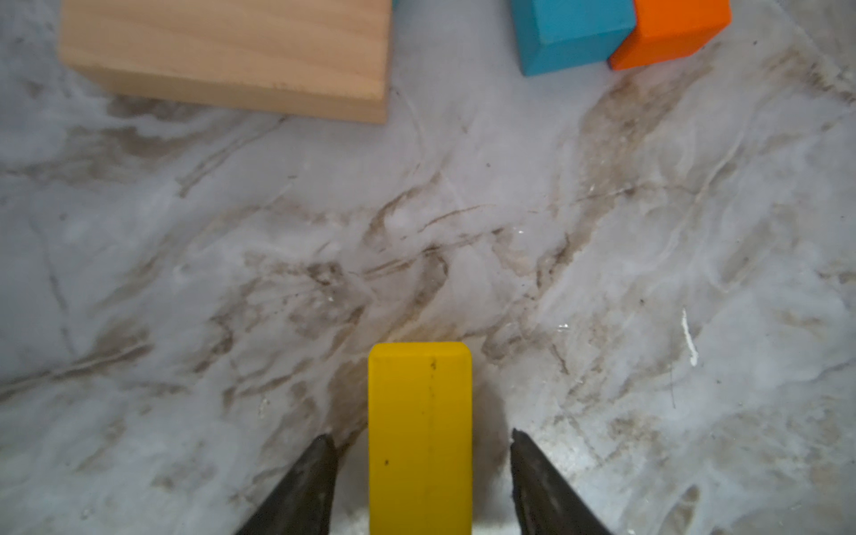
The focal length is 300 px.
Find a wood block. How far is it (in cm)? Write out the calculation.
Pixel: (569, 32)
Opposite edges: (517, 37), (626, 37)
Span in the image = 626 - 517 = 109 px
Actual span ~ 3.2 cm
Distance = focal length * actual span / span in the image = 300 * 3.2 / 109 = 8.8 cm
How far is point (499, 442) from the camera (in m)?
0.099
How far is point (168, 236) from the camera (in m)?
0.094
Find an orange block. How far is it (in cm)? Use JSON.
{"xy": [676, 25], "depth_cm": 8.7}
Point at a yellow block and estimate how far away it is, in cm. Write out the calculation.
Pixel: (420, 376)
Opposite edges: (368, 438), (471, 438)
Span in the image = 471 - 368 = 103 px
Actual span ~ 2.7 cm
Distance = focal length * actual span / span in the image = 300 * 2.7 / 103 = 7.9 cm
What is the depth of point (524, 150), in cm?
10.0
